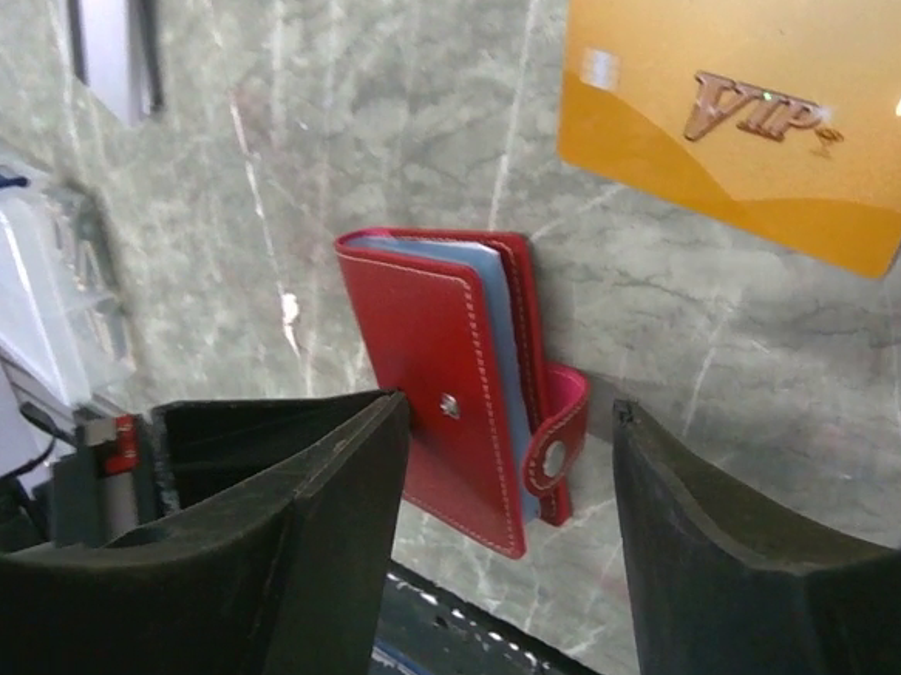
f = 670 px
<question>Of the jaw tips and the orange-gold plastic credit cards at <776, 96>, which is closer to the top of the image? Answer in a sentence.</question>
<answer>The orange-gold plastic credit cards at <776, 96> is closer to the top edge than the jaw tips.</answer>
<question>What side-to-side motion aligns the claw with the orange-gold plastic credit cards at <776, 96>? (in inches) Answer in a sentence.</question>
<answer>For the fingers to line up with the orange-gold plastic credit cards at <776, 96>, the hand should shift 2.2 in to the right.</answer>
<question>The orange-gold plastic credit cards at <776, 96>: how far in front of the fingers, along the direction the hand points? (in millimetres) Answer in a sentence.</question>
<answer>The remaining forward travel before the fingers are even with the orange-gold plastic credit cards at <776, 96> is 42 mm.</answer>
